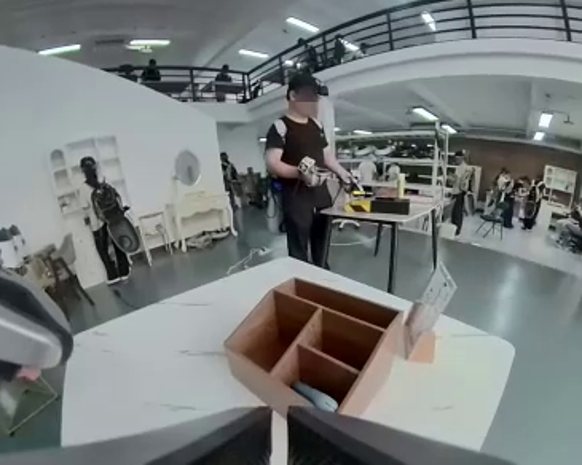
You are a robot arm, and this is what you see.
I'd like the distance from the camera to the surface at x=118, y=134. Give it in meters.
3.04 meters
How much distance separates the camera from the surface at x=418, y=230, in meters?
3.92 meters
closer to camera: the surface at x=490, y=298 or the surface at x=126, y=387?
the surface at x=126, y=387
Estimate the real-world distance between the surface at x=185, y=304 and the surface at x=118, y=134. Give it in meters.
3.68 meters
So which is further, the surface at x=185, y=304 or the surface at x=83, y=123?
the surface at x=83, y=123
